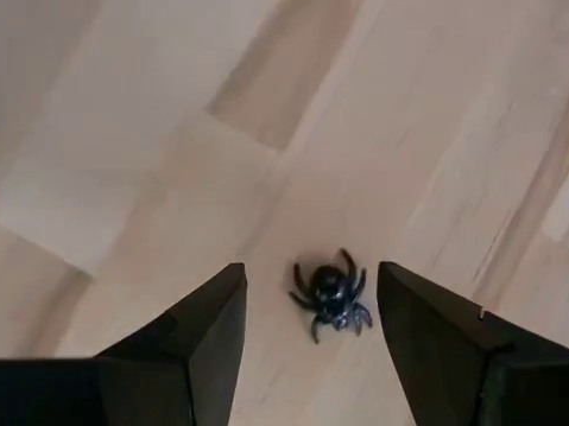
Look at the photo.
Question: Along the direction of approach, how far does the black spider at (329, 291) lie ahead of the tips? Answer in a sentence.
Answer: Only counting the approach direction, the black spider at (329, 291) is forward of the fingertip plane by 0.020 metres.

